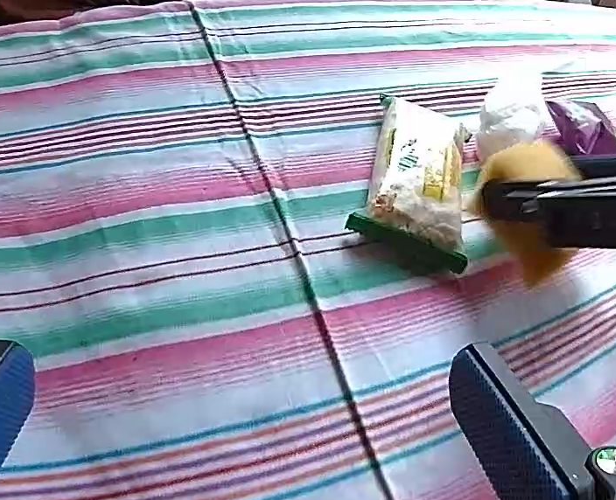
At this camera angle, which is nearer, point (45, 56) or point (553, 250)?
point (553, 250)

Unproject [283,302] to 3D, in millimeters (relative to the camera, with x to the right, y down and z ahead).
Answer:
(-10, 23, 232)

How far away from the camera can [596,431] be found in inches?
8.66

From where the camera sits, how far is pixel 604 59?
17.44 inches

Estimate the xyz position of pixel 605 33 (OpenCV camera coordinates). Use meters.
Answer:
(0.330, -0.219, 0.481)

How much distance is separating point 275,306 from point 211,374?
4.2cm

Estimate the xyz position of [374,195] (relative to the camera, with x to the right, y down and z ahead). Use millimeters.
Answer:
(33, -26, 258)

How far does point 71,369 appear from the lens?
0.195m

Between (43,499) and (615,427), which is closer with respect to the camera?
(43,499)

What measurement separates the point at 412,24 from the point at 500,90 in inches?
4.76

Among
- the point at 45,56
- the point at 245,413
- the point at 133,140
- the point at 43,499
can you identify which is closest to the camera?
the point at 43,499

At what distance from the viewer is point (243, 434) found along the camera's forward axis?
194 mm

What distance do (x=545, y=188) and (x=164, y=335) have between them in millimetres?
168

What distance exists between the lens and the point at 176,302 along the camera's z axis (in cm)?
22.1

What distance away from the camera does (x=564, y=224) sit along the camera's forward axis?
0.179m

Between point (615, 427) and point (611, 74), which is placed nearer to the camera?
point (615, 427)

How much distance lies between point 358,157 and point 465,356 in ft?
0.648

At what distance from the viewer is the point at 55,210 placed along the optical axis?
0.775 feet

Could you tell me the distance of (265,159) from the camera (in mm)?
280

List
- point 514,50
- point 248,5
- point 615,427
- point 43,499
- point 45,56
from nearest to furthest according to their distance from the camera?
point 43,499 → point 615,427 → point 45,56 → point 248,5 → point 514,50

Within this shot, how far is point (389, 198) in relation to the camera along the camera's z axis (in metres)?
0.256

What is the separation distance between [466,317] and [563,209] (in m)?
0.084

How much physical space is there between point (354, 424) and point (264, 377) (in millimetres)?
41
